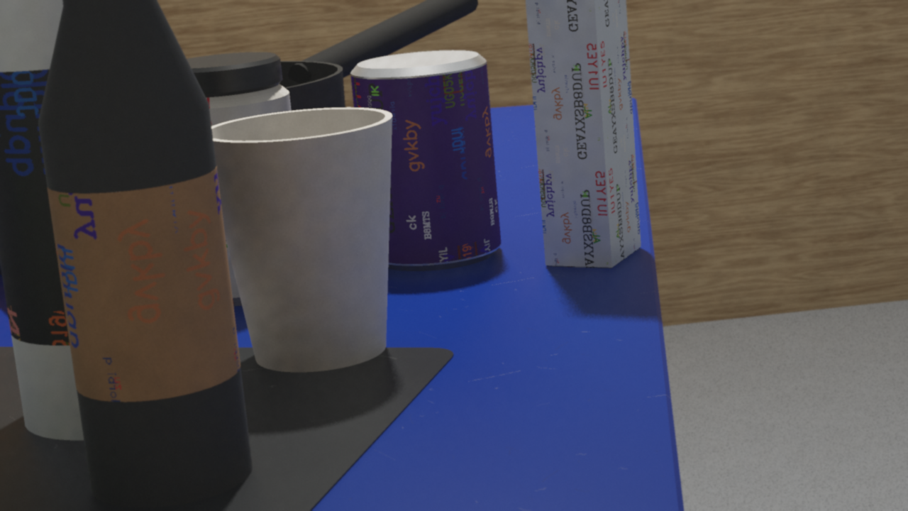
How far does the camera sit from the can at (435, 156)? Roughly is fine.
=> About 90 cm
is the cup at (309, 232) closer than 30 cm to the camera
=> Nope
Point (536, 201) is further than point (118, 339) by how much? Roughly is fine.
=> About 47 cm
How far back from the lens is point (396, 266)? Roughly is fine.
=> About 92 cm
